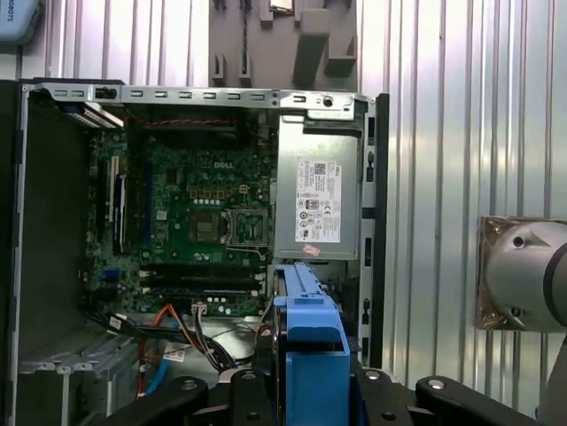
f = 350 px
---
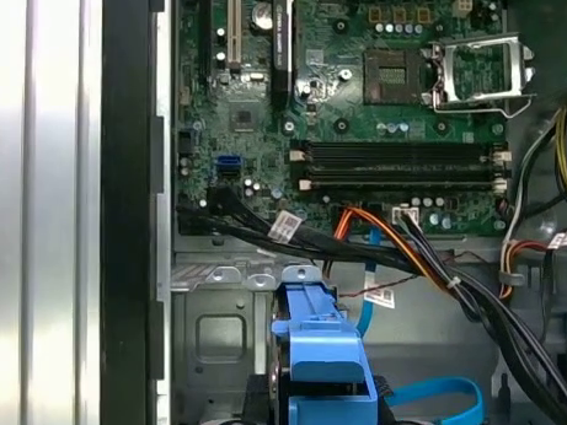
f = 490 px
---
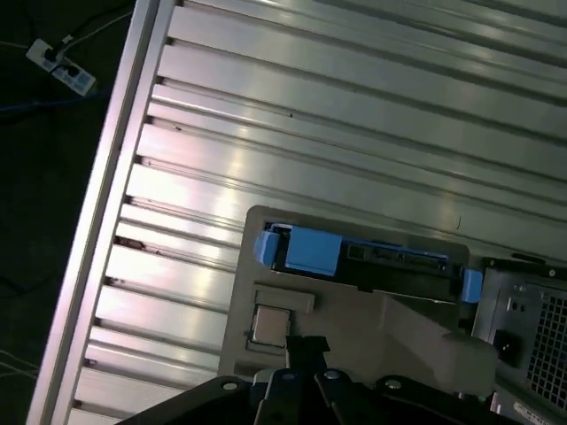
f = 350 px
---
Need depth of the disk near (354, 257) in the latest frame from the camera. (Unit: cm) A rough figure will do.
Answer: 18 cm
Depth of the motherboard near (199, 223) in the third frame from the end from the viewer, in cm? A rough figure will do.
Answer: 47 cm
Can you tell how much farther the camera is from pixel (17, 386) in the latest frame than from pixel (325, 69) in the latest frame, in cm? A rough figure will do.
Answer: 79 cm
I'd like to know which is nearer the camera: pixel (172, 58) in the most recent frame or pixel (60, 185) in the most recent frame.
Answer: pixel (172, 58) in the most recent frame
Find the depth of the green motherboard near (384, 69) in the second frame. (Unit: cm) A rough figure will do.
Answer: 36 cm
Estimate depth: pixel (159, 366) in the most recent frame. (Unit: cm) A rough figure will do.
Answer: 33 cm
